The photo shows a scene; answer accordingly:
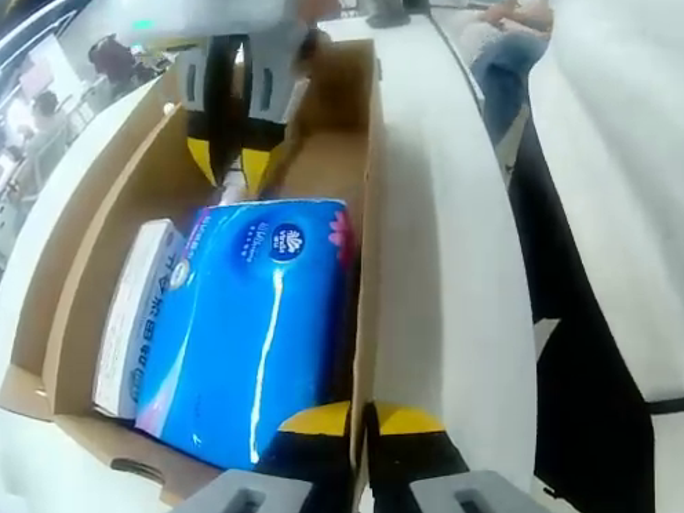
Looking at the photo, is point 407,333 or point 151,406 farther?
point 407,333

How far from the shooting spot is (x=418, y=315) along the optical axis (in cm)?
16.6

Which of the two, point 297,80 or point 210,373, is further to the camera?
point 297,80

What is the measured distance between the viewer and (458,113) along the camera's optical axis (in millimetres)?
255

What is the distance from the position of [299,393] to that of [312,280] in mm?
47

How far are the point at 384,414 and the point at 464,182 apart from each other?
184 millimetres

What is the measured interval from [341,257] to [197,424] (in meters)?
0.10

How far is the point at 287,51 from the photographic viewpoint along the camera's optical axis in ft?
0.41

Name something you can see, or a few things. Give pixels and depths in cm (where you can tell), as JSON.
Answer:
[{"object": "narrow white carton", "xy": [134, 313], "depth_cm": 12.3}, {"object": "blue soft tissue pack", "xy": [251, 328], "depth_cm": 11.4}, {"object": "open cardboard shoe box", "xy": [368, 203]}, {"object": "seated person", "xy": [512, 50]}, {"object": "white table", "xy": [450, 299], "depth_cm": 16.6}]

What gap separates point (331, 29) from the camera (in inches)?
18.80

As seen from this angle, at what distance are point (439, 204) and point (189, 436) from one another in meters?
0.21

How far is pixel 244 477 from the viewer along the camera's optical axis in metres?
0.05

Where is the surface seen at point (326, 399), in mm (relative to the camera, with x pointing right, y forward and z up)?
(-7, 107, -57)

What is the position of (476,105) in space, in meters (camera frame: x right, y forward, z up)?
(0.144, 0.264, 0.168)

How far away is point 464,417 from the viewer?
0.432 ft

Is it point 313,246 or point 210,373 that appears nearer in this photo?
point 210,373

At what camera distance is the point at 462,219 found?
0.19 metres

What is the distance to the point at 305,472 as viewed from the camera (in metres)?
0.06
